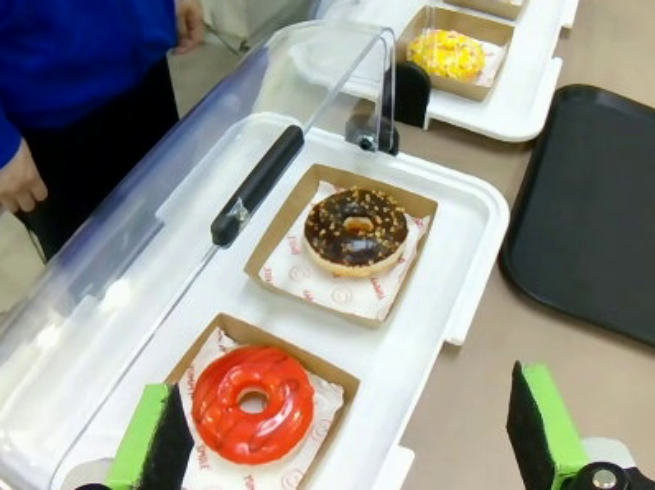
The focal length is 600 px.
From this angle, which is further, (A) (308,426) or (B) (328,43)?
(B) (328,43)

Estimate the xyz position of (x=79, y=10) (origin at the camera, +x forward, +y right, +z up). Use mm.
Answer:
(645, -301, 284)

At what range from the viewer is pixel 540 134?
644 mm

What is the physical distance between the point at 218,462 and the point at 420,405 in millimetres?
164

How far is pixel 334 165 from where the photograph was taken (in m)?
0.604

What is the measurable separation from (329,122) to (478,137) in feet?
0.553

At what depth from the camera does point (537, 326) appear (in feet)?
1.653

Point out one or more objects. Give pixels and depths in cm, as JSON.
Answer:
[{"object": "red donut", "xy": [252, 402], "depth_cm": 43.8}, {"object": "black tray", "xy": [622, 217], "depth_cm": 57.9}, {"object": "cardboard tray", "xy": [331, 429], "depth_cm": 43.2}]

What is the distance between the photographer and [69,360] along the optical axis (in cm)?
29.9

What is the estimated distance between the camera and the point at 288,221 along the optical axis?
0.556 m

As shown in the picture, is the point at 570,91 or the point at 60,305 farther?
the point at 570,91

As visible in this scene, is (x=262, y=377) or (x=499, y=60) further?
(x=499, y=60)

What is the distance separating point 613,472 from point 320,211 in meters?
0.460

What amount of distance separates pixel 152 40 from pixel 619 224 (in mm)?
643

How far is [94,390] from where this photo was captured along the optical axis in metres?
0.295

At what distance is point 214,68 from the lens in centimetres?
204.9

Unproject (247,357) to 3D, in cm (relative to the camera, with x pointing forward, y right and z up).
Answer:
(44.5, -6.0, -8.6)

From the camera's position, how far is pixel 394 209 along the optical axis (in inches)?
21.55
